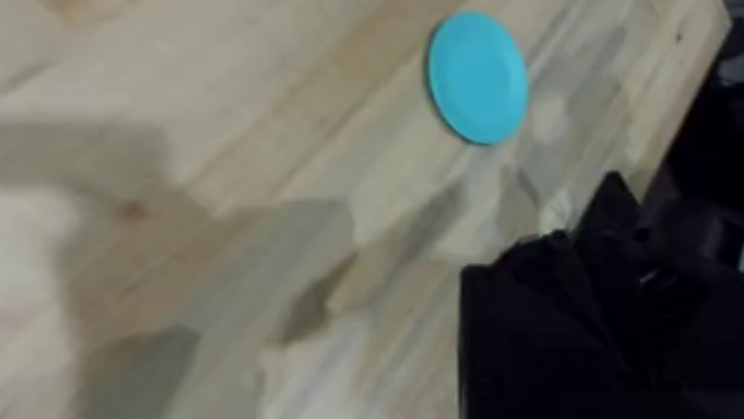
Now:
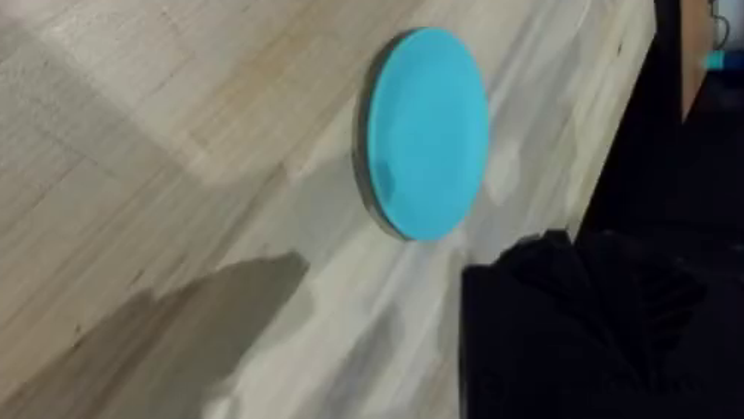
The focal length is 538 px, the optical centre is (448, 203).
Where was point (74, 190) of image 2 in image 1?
[281, 73]
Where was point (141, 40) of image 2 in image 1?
[307, 12]
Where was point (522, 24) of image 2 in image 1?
[556, 14]
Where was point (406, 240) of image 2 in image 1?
[466, 144]
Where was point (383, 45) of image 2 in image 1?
[439, 22]
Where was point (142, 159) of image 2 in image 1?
[308, 64]
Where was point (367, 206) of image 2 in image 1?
[434, 115]
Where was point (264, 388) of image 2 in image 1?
[372, 202]
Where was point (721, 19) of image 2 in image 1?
out of view
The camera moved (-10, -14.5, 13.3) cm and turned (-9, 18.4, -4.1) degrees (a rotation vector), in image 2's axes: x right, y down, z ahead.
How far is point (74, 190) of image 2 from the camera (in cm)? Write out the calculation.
Match in image 1: (281, 73)
Lens distortion: small
With the camera's turn undone = (281, 73) rotated by (9, -18.4, 4.1) degrees = (60, -76)
Parallax in y = -76 - 190 = -266 px
Pixels from centre = -76 - 203 = -279 px
Depth = (focal length × move down - pixels from centre × move ahead) / parallax = (538 × (-14.5) - (-279) × 13.3) / (-266) = (-7801 - (-3710.7)) / (-266) = -4090.3 / (-266) = 15.4 cm
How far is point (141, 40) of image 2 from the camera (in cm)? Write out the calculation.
Match in image 1: (307, 12)
Lens distortion: small
With the camera's turn undone = (307, 12) rotated by (9, -18.4, 4.1) degrees = (97, -150)
Parallax in y = -150 - 40 = -190 px
Pixels from centre = -150 - 203 = -353 px
Depth = (focal length × move down - pixels from centre × move ahead) / parallax = (538 × (-14.5) - (-353) × 13.3) / (-190) = (-7801 - (-4694.9)) / (-190) = -3106.1 / (-190) = 16.3 cm
